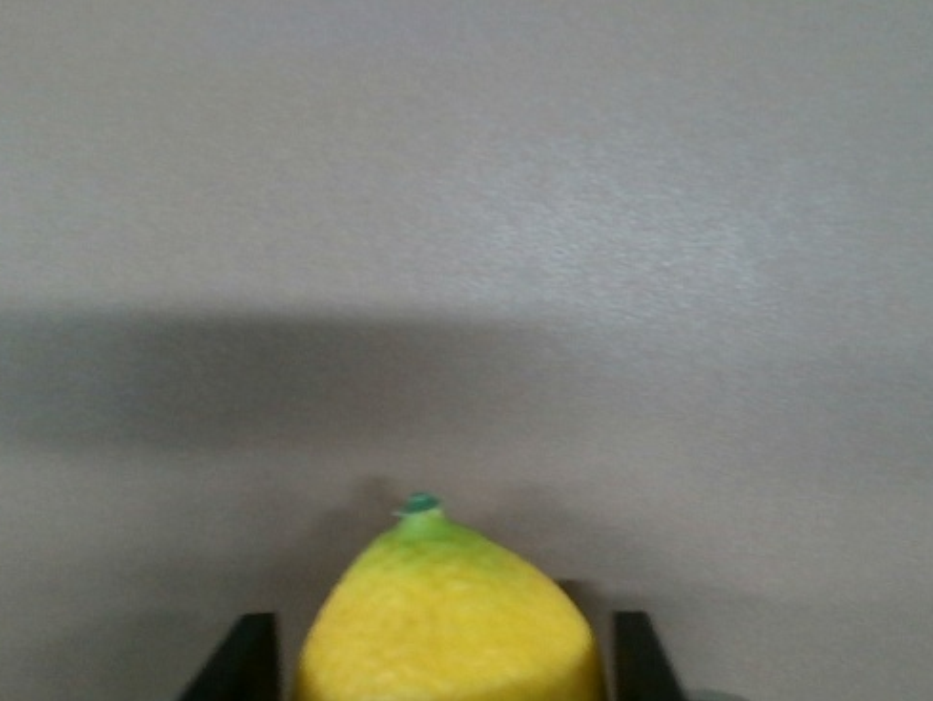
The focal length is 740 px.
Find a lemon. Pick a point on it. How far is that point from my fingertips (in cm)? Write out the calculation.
Where the fingertips would meet: pixel (446, 636), depth: about 16.4 cm
Lemon: pixel (449, 694), depth: about 11.6 cm
Forward = object depth - fingertip depth = 11.6 - 16.4 = -4.8 cm
Right of the fingertips: about 0.4 cm
Down from the fingertips: about -0.8 cm
Straight-line distance = sqrt(forward^2 + right^2 + down^2) = sqrt((-4.8)^2 + 0.4^2 + (-0.8)^2) = 4.9 cm
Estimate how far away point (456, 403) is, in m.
0.16
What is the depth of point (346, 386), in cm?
15.7
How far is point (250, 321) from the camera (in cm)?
15.5
